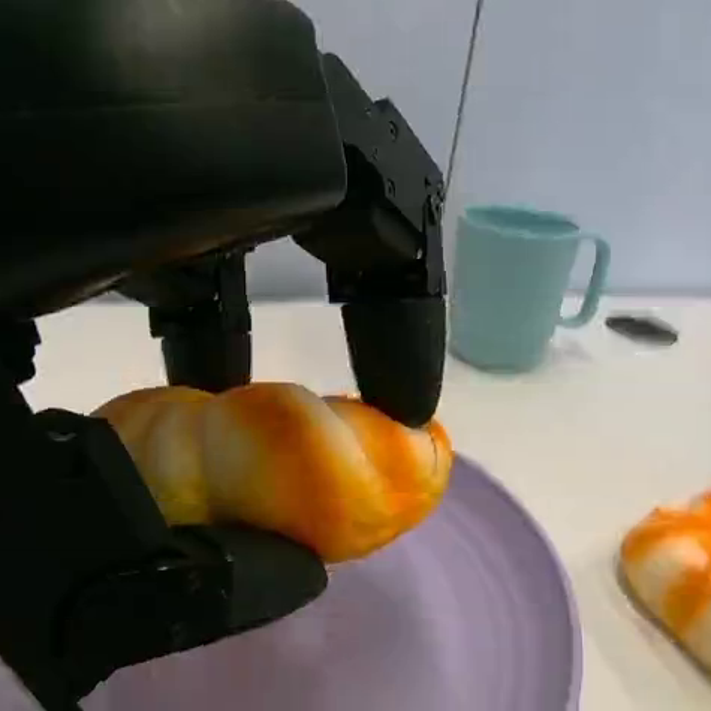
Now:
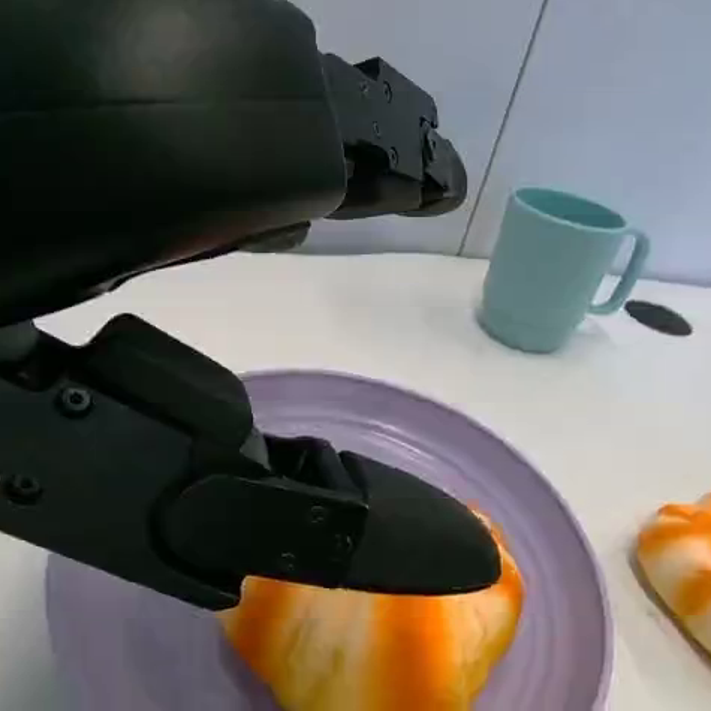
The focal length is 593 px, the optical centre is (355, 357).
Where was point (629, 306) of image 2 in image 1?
[609, 320]
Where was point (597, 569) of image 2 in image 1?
[566, 581]
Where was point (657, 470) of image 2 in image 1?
[645, 478]
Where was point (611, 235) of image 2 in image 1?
[565, 242]
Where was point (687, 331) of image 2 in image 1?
[672, 339]
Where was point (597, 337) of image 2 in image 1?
[574, 353]
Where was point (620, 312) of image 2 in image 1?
[596, 324]
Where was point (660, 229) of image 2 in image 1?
[627, 238]
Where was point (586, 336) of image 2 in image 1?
[561, 352]
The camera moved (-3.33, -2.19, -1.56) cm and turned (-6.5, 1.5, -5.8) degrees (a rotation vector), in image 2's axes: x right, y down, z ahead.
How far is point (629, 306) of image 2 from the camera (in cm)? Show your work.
Same point in image 1: (609, 320)
Lens distortion: small
Without the rotation = (609, 320) rotated by (6.5, -1.5, 5.8) degrees = (599, 278)
Disparity in x = 599 − 629 = -30 px
Pixels from centre = 599 − 355 = 244 px
Depth = (focal length × move right − pixels from centre × move ahead) ÷ disparity = (593 × (-3.33) − 244 × (-1.56)) ÷ (-30) = (-1974.69 − (-380.64)) ÷ (-30) = -1594.05 ÷ (-30) = 53.1 cm
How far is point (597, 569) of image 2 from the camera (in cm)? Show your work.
Same point in image 1: (566, 581)
Lens distortion: small
Without the rotation = (566, 581) rotated by (6.5, -1.5, 5.8) degrees = (522, 524)
Disparity in x = 522 − 597 = -75 px
Pixels from centre = 522 − 355 = 167 px
Depth = (focal length × move right − pixels from centre × move ahead) ÷ disparity = (593 × (-3.33) − 167 × (-1.56)) ÷ (-75) = (-1974.69 − (-260.52)) ÷ (-75) = -1714.17 ÷ (-75) = 22.9 cm
